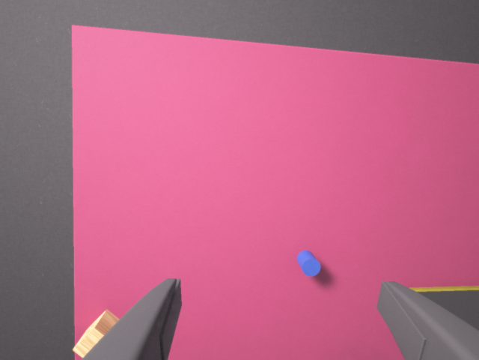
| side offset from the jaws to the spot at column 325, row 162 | Right: 8 cm |
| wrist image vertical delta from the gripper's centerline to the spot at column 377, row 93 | Up: 10 cm |
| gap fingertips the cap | 18 cm |
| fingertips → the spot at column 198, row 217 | 20 cm |
